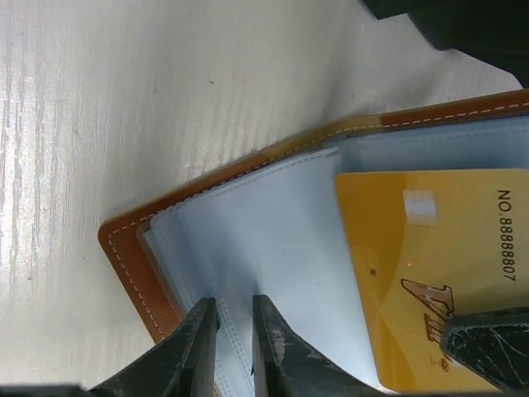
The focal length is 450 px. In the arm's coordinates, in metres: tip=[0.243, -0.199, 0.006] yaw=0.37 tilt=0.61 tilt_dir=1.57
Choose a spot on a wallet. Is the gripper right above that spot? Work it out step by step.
Wallet: at (235, 238)
Where the gripper would land: (231, 305)
Error right in the image ≈ 0.000 m
Error up in the image ≈ 0.023 m
Image right, in the arm's axes = (cos(yaw), sin(yaw)) = (cos(0.37), sin(0.37)) = (0.932, 0.362)
Image up, in the arm's axes = (-sin(yaw), cos(yaw)) = (-0.362, 0.932)
Move = error right * image right + error up * image up = 0.000 * (0.932, 0.362) + 0.023 * (-0.362, 0.932) = (-0.008, 0.021) m
Target = tip + move = (0.243, -0.199) + (-0.008, 0.021) = (0.235, -0.178) m
Length of the move = sqrt((-0.008)^2 + 0.021^2) = 0.022 m
Lined up (within 0.02 m)? 0.022 >= 0.02, so no
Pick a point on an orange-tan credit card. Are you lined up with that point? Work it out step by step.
Orange-tan credit card: at (441, 224)
Where the gripper would land: (231, 305)
Error right in the image ≈ 0.049 m
Error up in the image ≈ 0.032 m
Image right, in the arm's axes = (cos(yaw), sin(yaw)) = (cos(0.37), sin(0.37)) = (0.932, 0.362)
Image up, in the arm's axes = (-sin(yaw), cos(yaw)) = (-0.362, 0.932)
Move = error right * image right + error up * image up = 0.049 * (0.932, 0.362) + 0.032 * (-0.362, 0.932) = (0.034, 0.048) m
Target = tip + move = (0.243, -0.199) + (0.034, 0.048) = (0.277, -0.151) m
Length of the move = sqrt(0.034^2 + 0.048^2) = 0.059 m
Lined up (within 0.02 m)? 0.059 >= 0.02, so no
